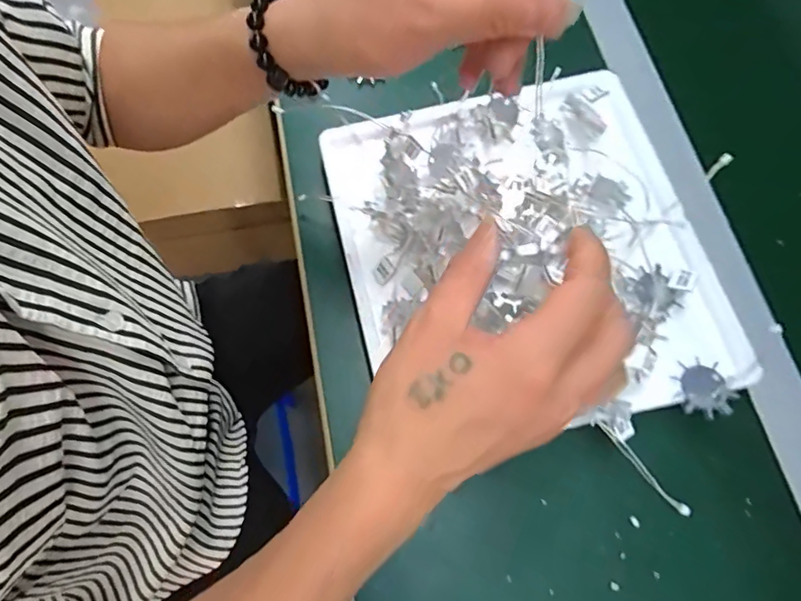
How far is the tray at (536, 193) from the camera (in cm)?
37.4
